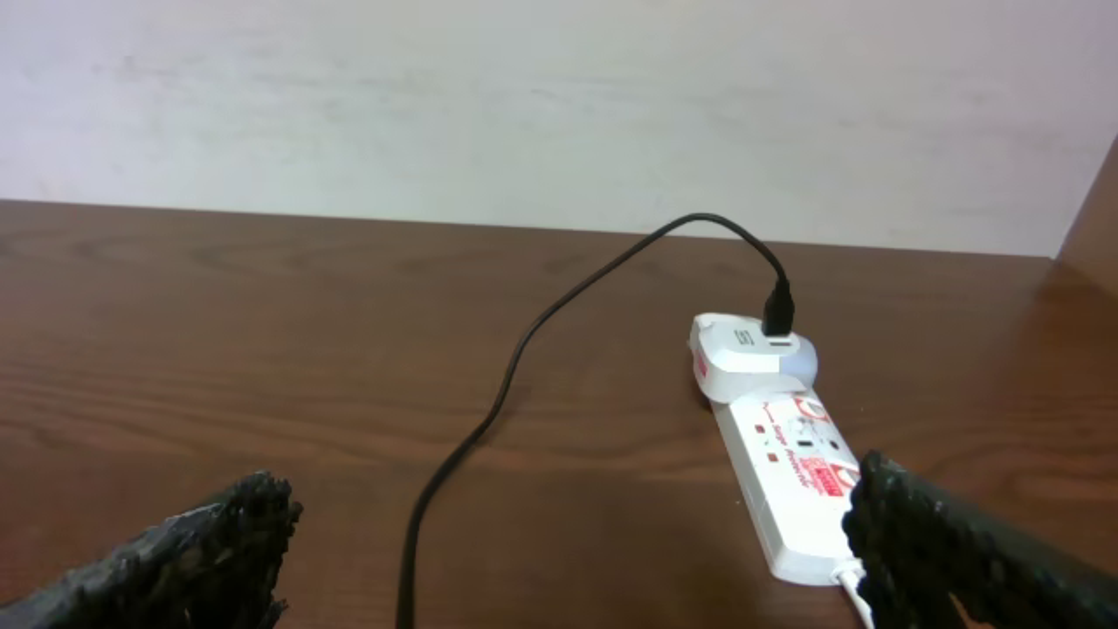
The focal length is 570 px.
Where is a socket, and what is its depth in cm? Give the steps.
Pixel: (786, 465)
Endpoints: (769, 393), (833, 575)
Size in pixels = √((833 - 769)² + (575 - 393)²) = 193 px
Physical size ≈ 10.7 cm
Depth = focal length · physical size / size in pixels = 570 · 10.7 / 193 = 31.6 cm
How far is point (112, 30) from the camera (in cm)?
52.5
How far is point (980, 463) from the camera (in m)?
0.341
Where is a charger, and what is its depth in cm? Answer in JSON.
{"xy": [778, 311], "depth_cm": 34.7}
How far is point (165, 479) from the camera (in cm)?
30.3
